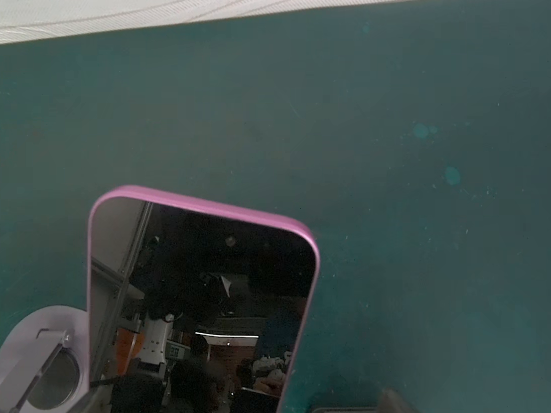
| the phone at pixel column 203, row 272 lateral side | left |
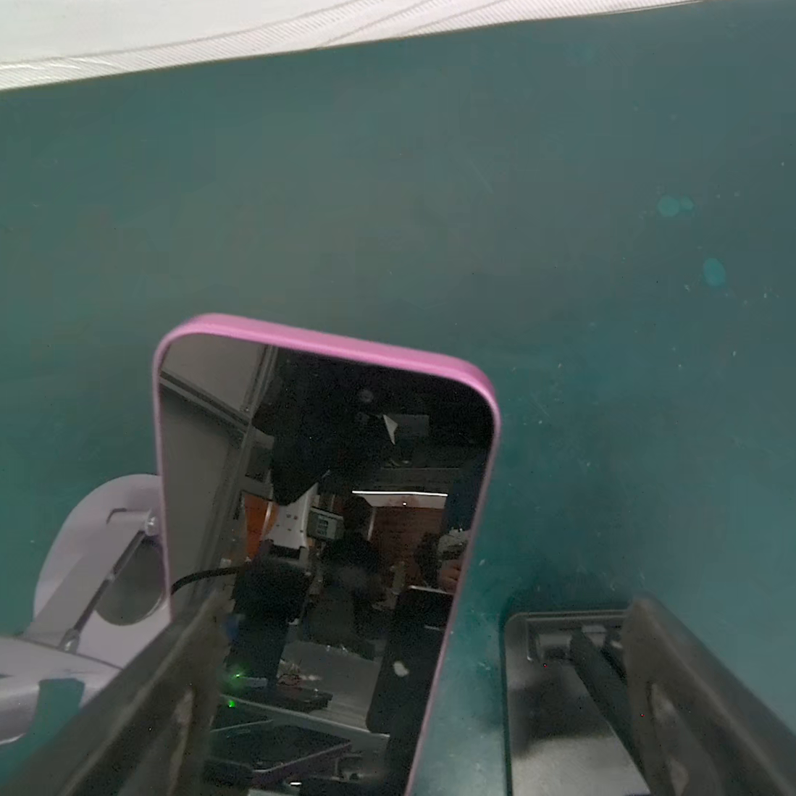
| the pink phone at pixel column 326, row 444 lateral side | left |
